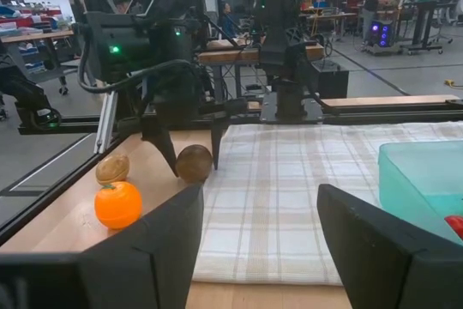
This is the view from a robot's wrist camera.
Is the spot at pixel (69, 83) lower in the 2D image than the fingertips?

no

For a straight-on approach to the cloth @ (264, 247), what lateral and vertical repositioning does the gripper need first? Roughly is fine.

right by 1 inch, down by 5 inches

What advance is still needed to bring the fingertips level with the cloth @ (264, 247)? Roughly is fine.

approximately 5 inches

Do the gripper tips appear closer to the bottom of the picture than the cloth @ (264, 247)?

no

